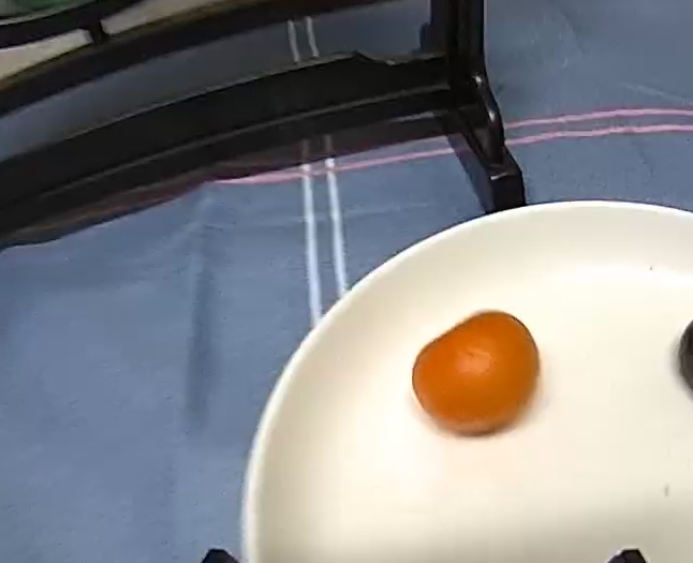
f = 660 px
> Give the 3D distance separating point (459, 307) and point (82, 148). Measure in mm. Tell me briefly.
In the real scene, point (459, 307) and point (82, 148) are separated by 213 mm, point to point.
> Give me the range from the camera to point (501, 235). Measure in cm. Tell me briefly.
The distance from the camera to point (501, 235) is 26.3 cm.
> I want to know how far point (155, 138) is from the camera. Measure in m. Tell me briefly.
Point (155, 138) appears at a camera distance of 0.329 m.
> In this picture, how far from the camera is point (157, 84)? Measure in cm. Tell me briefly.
Seen from the camera, point (157, 84) lies at a depth of 44.5 cm.
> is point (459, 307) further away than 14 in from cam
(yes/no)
No
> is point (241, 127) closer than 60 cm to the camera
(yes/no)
Yes
